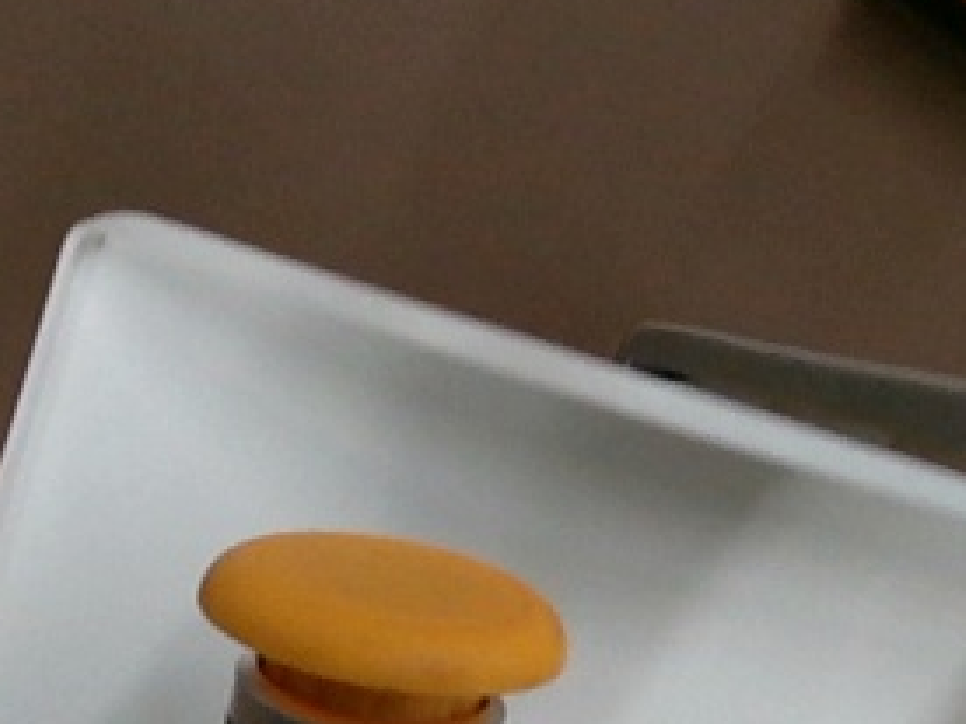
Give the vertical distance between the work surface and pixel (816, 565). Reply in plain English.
It's 8.9 inches up.
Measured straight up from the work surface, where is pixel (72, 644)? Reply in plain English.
It's 8.9 inches up.
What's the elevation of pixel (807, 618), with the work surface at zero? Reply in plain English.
Its height is 8.9 inches.
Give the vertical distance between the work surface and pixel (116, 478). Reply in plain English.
Its height is 8.8 inches.
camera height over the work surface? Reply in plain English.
The camera is at 17.1 inches.
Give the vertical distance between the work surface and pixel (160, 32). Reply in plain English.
Its height is 0.0 inches.
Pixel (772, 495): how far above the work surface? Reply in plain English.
Its height is 8.9 inches.
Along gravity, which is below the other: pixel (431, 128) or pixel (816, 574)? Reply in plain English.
Pixel (431, 128) is lower.
